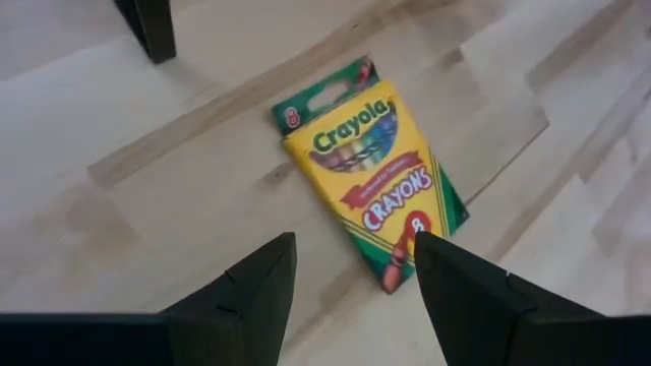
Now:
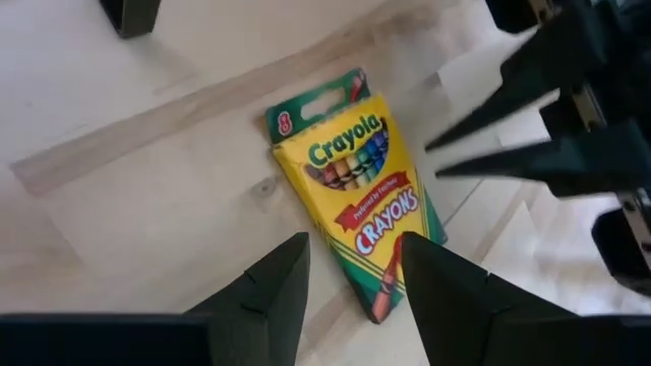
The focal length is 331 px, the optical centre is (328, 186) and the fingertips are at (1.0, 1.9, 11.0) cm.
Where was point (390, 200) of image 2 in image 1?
[399, 179]
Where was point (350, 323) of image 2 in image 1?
[364, 291]
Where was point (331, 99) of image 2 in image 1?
[338, 89]
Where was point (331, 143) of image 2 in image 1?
[335, 131]
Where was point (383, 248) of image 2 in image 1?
[393, 225]
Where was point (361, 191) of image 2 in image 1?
[368, 173]
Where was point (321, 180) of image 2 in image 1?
[326, 165]
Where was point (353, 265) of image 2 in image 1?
[361, 240]
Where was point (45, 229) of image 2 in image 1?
[113, 213]
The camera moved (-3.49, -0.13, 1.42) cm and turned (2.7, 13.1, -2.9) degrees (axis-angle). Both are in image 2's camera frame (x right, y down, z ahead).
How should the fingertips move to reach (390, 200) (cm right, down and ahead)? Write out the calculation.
Same point in image 1: (399, 179)
Lens distortion: small
Corrected for the turn = (399, 179) rotated by (-2.7, -13.1, 2.9) degrees = (322, 196)
Disparity in x = 322 − 390 = -68 px
Pixels from centre = 322 − 328 = -6 px
Depth = (focal length × move right − pixels from centre × move ahead) ÷ disparity = (331 × (-3.49) − (-6) × 1.42) ÷ (-68) = (-1155.19 − (-8.52)) ÷ (-68) = -1146.67 ÷ (-68) = 16.9 cm
Right of the camera = (x − centre x) × depth ÷ focal length = (390 − 328) × 16.9 ÷ 331 = 3.2 cm
Down from the camera = (y − centre y) × depth ÷ focal length = (200 − 186) × 16.9 ÷ 331 = 0.7 cm
From the fingertips = (right, down, depth) − fingertips = (3.2, 0.7, 16.9) − (1.0, 1.9, 11.0) = (2.2, -1.2, 5.9) cm
Is that point where the fingertips would close? no
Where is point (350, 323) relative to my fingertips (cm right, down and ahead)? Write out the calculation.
Same point in image 1: (364, 291)
Lens distortion: small
Corrected for the turn = (364, 291) rotated by (-2.7, -13.1, 2.9) degrees = (282, 309)
Disparity in x = 282 − 350 = -68 px
Pixels from centre = 282 − 328 = -46 px
Depth = (focal length × move right − pixels from centre × move ahead) ÷ disparity = (331 × (-3.49) − (-46) × 1.42) ÷ (-68) = (-1155.19 − (-65.32)) ÷ (-68) = -1089.87 ÷ (-68) = 16.0 cm
Right of the camera = (x − centre x) × depth ÷ focal length = (350 − 328) × 16.0 ÷ 331 = 1.1 cm
Down from the camera = (y − centre y) × depth ÷ focal length = (323 − 186) × 16.0 ÷ 331 = 6.6 cm
From the fingertips = (right, down, depth) − fingertips = (1.1, 6.6, 16.0) − (1.0, 1.9, 11.0) = (0.1, 4.7, 5.0) cm
Is that point where the fingertips would close? no
